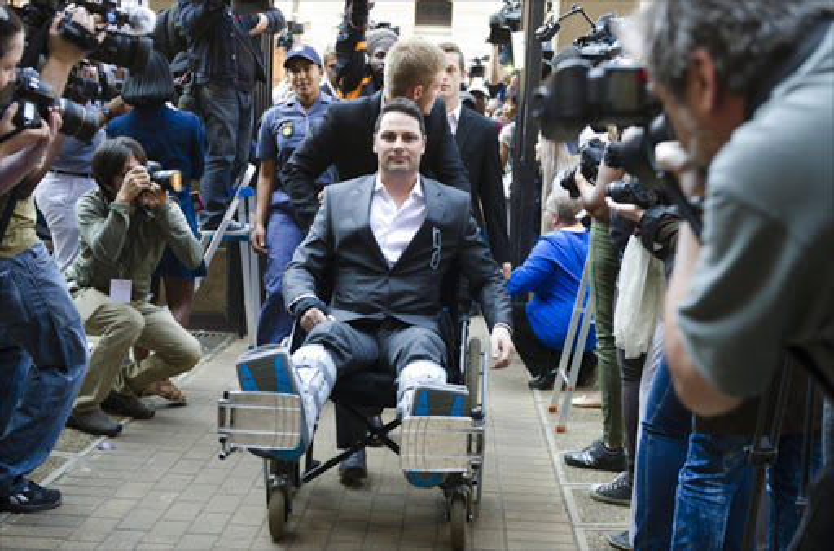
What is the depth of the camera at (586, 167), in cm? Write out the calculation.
Opposite edges: (604, 141), (569, 195)
Physical span ≈ 27.7 cm
Span in the image = √((604 − 569)² + (195 − 141)²) = 64 px
Focal length ≈ 990 px
Distance from the camera = focal length × physical span ÷ span in the image = 990 × 27.7 ÷ 64 = 428.5 cm
